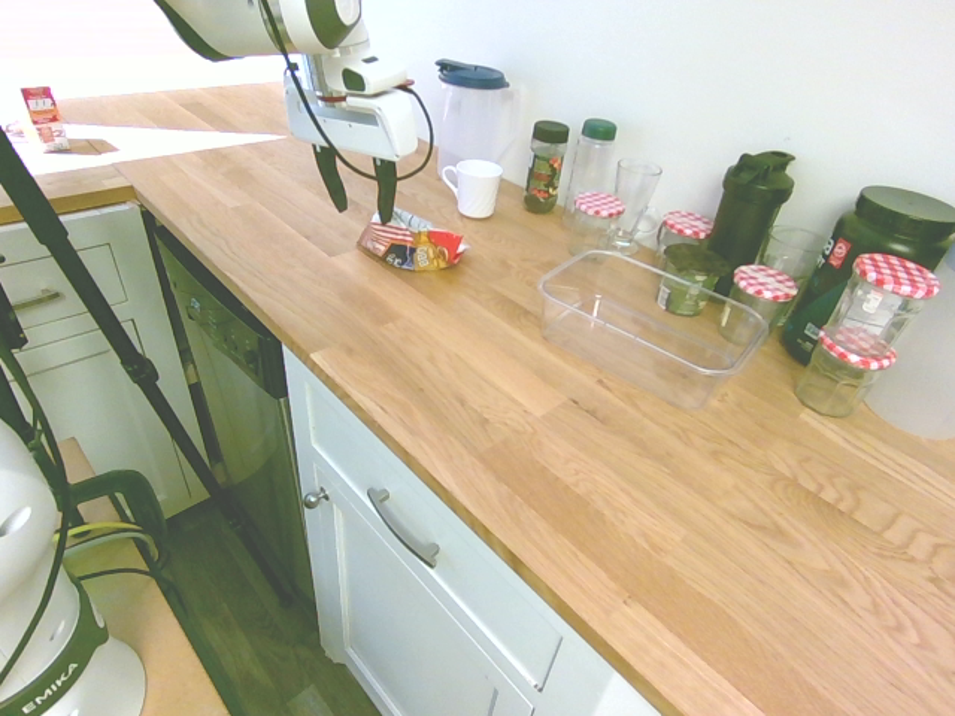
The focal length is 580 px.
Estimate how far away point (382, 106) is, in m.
0.663
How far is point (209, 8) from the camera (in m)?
0.553
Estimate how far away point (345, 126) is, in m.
0.722
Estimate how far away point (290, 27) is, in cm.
55.9
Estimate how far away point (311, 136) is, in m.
0.768
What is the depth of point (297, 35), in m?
0.566
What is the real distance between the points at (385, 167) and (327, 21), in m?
0.196
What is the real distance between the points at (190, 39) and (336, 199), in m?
0.273
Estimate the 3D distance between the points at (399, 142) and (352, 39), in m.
0.119
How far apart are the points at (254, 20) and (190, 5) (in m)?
0.057
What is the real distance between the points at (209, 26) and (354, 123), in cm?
18.6
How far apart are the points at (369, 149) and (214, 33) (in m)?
0.203
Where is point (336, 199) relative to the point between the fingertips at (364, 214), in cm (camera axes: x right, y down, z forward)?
-4.0, -2.1, 0.2
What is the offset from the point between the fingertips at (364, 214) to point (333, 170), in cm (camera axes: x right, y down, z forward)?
-3.9, -5.5, -1.9
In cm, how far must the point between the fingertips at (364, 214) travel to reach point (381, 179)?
8.4
